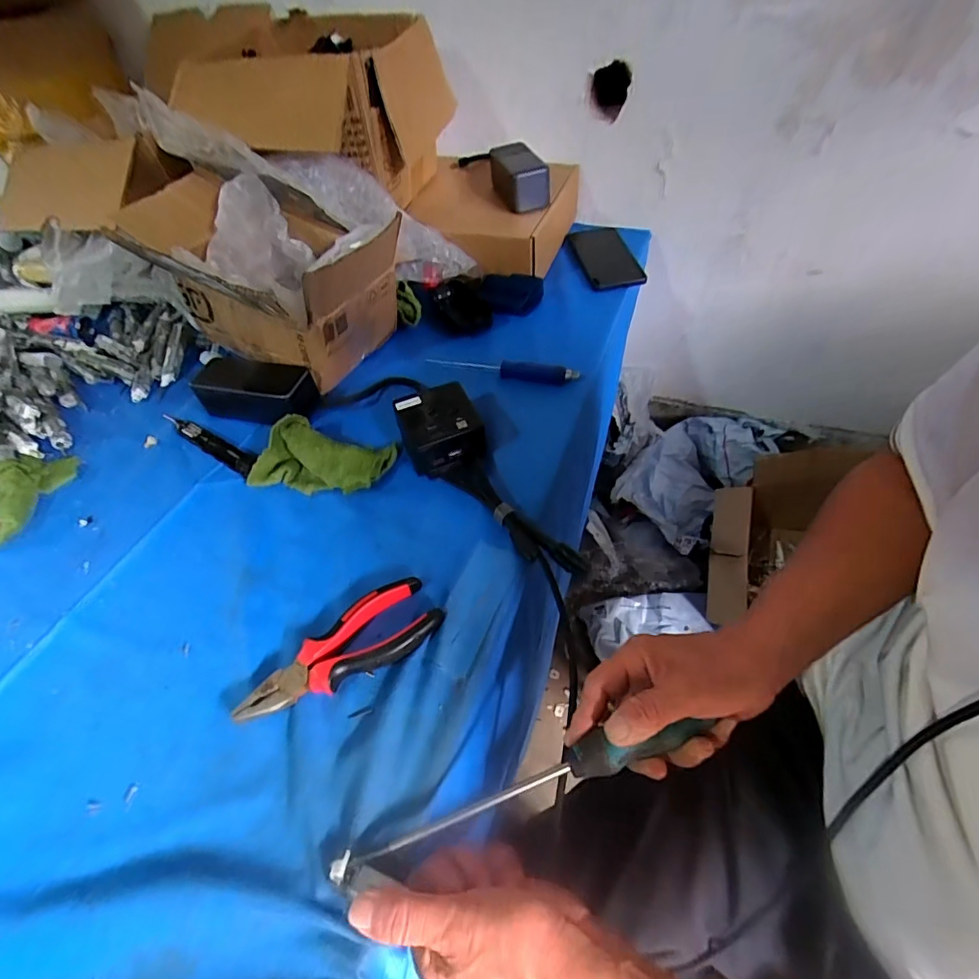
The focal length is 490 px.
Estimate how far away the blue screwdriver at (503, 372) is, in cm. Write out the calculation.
Edge pixels: (425, 361), (580, 377)
Real span parallel to the image plane ≈ 18.2 cm
Span in the image = √((580 - 425)² + (377 - 361)²) = 156 px
Distance from the camera = focal length · real span / span in the image = 490 · 18.2 / 156 = 57.2 cm
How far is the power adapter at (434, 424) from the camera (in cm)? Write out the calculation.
Edge pixels: (426, 388), (456, 469)
Real span parallel to the image plane ≈ 8.7 cm
Span in the image = √((456 - 426)² + (469 - 388)²) = 86 px
Distance from the camera = focal length · real span / span in the image = 490 · 8.7 / 86 = 49.6 cm
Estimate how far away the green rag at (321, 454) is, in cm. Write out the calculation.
Edge pixels: (263, 449), (391, 468)
Real span parallel to the image plane ≈ 13.3 cm
Span in the image = √((391 - 263)² + (468 - 449)²) = 129 px
Distance from the camera = focal length · real span / span in the image = 490 · 13.3 / 129 = 50.5 cm
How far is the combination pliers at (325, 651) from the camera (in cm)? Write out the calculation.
Edge pixels: (231, 714), (421, 586)
Real span parallel to the image plane ≈ 17.4 cm
Span in the image = √((421 - 231)² + (714 - 586)²) = 229 px
Distance from the camera = focal length · real span / span in the image = 490 · 17.4 / 229 = 37.2 cm
